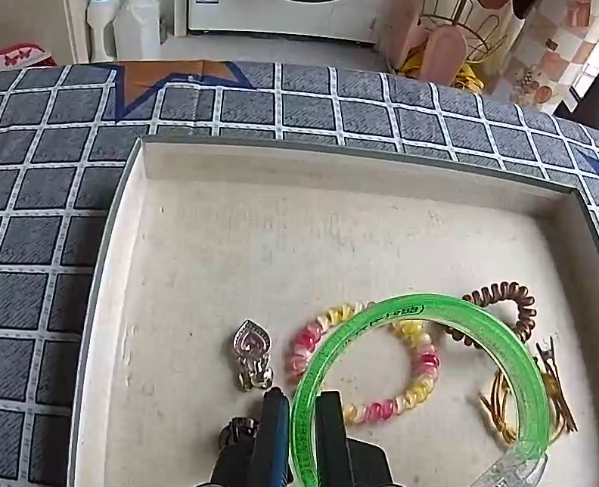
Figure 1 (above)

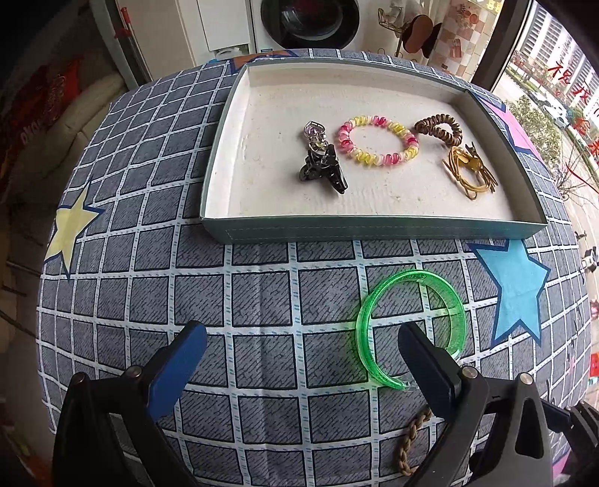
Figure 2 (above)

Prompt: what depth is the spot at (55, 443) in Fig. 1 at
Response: 18.0 centimetres

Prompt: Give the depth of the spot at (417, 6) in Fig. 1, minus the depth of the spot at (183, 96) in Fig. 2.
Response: 94.8 centimetres

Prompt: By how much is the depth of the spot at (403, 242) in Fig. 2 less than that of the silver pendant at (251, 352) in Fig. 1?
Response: 6.1 centimetres

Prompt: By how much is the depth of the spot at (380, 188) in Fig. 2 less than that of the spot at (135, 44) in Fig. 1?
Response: 95.1 centimetres

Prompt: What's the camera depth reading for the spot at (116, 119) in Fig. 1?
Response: 30.0 centimetres

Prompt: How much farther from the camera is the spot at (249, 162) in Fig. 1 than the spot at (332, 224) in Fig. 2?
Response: 14.1 centimetres

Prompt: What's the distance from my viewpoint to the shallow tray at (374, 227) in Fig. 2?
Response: 13.0 centimetres

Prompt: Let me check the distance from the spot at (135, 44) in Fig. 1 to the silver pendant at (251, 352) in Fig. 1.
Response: 115.0 centimetres

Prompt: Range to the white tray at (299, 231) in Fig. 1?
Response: 26.4 centimetres

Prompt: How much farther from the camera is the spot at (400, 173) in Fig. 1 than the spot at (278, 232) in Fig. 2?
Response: 14.2 centimetres

